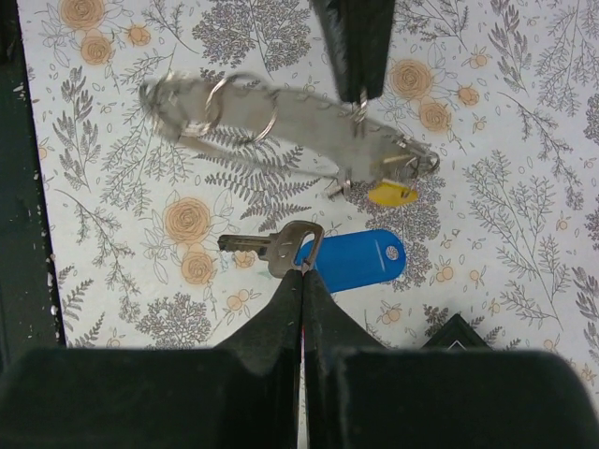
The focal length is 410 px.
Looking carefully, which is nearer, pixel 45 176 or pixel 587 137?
pixel 45 176

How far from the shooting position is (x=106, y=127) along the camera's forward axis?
1.156 feet

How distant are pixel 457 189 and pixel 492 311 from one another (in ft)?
0.364

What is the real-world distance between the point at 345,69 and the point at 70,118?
0.316 m

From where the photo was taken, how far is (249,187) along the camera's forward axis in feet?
1.154

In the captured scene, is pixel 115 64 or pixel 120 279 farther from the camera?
pixel 115 64

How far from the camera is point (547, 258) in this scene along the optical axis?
0.356m

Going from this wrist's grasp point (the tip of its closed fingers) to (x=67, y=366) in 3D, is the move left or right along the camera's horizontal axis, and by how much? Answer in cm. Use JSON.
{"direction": "left", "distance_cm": 2.0}

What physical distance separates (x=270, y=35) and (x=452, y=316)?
0.966 ft

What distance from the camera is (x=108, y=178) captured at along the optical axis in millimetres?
347

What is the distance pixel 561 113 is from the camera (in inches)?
14.75

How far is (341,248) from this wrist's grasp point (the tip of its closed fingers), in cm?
2.2

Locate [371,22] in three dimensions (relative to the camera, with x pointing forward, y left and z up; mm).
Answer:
(110, -20, 55)

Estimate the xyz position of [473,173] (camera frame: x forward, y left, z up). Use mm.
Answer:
(363, -157, 46)

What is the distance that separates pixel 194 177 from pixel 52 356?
32.9 cm

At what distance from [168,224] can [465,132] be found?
277 millimetres

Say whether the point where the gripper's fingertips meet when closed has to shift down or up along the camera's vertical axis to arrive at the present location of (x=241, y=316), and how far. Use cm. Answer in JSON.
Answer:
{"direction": "down", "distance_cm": 5.7}

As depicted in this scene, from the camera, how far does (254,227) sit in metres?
0.348

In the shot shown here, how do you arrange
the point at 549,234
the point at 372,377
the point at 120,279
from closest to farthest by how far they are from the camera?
the point at 372,377
the point at 120,279
the point at 549,234

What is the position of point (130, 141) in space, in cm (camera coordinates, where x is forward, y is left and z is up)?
(35.2, 14.6, 7.2)

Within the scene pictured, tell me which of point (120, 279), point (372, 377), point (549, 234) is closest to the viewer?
point (372, 377)

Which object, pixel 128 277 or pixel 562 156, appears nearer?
pixel 128 277

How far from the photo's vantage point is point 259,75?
365 mm

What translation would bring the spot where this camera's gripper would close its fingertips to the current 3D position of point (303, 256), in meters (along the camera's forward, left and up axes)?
(0.007, 0.000, 0.008)

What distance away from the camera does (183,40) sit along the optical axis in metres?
0.366

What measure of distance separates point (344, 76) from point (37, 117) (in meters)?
0.333

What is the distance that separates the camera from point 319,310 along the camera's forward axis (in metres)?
0.102
